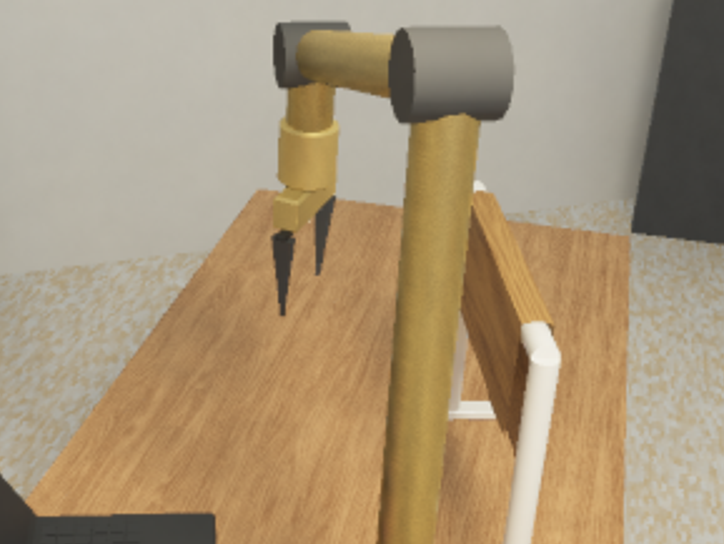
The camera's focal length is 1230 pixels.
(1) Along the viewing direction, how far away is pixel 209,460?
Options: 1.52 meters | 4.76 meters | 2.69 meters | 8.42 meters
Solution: 1.52 meters
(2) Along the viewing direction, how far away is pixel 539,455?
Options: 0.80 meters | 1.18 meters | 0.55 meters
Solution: 1.18 meters
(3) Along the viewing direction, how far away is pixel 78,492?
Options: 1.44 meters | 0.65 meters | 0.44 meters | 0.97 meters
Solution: 1.44 meters
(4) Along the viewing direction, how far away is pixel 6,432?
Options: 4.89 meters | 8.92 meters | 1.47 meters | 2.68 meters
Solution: 2.68 meters
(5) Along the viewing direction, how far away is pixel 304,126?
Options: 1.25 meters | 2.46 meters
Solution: 1.25 meters
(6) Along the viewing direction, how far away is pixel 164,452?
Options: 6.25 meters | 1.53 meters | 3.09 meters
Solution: 1.53 meters
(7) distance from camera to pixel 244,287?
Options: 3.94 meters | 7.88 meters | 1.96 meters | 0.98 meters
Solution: 1.96 meters
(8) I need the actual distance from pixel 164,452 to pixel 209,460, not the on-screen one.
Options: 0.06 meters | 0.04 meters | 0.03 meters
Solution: 0.06 meters
